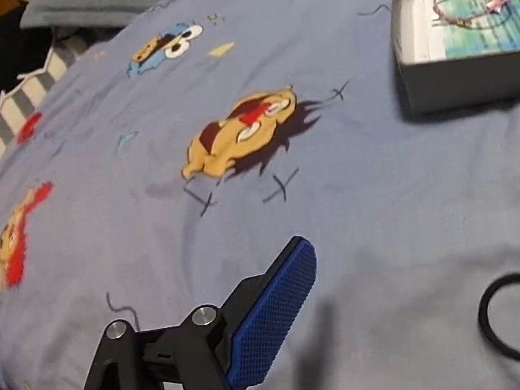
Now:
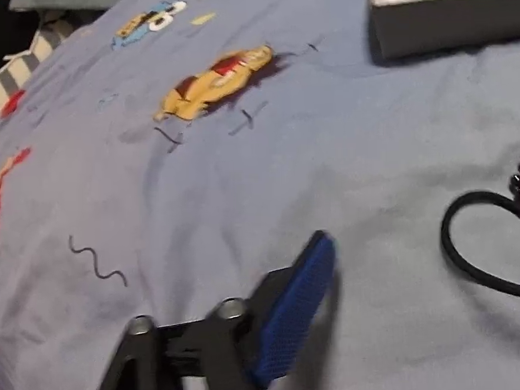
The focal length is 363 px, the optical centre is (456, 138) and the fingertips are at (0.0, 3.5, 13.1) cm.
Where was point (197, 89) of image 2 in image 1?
[223, 141]
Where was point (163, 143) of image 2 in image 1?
[194, 207]
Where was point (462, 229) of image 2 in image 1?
[498, 310]
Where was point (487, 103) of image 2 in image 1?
out of view
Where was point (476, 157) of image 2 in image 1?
[512, 239]
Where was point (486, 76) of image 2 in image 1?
[519, 142]
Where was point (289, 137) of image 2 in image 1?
[324, 213]
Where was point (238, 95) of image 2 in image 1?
[267, 156]
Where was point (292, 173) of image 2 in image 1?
[332, 254]
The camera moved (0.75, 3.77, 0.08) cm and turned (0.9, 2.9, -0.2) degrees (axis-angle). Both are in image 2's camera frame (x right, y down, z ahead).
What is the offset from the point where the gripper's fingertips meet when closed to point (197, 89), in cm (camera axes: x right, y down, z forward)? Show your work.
In image 1: (223, 141)
Lens distortion: too large to triangulate
Estimated depth ~ 19.4 cm
Right of the camera ~ -17.1 cm
Down from the camera ~ -3.3 cm
From the fingertips = (right, down, depth) - fingertips = (-17.1, -3.3, 19.4) - (0.0, 3.5, 13.1) = (-17.1, -6.8, 6.3) cm
Would the fingertips close on that exact spot? no
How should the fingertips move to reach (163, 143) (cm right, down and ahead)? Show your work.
In image 1: (194, 207)
Lens distortion: too large to triangulate
Estimated depth ~ 15.6 cm
Right of the camera ~ -16.6 cm
Down from the camera ~ 0.3 cm
From the fingertips = (right, down, depth) - fingertips = (-16.6, 0.3, 15.6) - (0.0, 3.5, 13.1) = (-16.6, -3.2, 2.5) cm
Would the fingertips close on that exact spot? no
